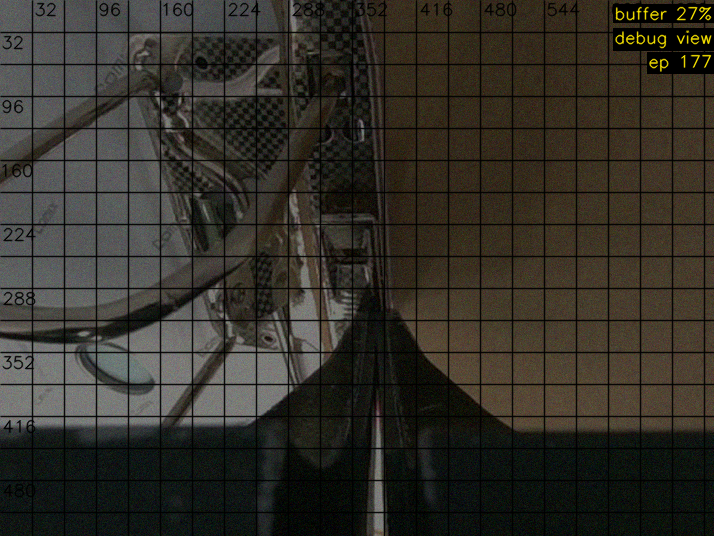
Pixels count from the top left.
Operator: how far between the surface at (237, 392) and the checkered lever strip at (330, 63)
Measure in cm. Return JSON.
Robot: {"result_cm": 11}
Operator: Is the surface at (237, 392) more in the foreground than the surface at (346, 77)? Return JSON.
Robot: {"result": false}
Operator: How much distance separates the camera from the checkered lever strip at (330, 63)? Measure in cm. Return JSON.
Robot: {"result_cm": 10}
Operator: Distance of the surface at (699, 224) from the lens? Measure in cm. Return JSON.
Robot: {"result_cm": 11}
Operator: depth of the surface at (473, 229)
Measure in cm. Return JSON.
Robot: {"result_cm": 12}
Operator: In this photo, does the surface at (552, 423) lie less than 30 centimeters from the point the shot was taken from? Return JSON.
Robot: {"result": true}
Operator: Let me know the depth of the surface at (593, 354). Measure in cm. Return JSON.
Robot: {"result_cm": 14}
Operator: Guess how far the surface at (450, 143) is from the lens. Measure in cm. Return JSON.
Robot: {"result_cm": 11}
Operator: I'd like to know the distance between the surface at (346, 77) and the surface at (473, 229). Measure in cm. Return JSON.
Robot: {"result_cm": 4}
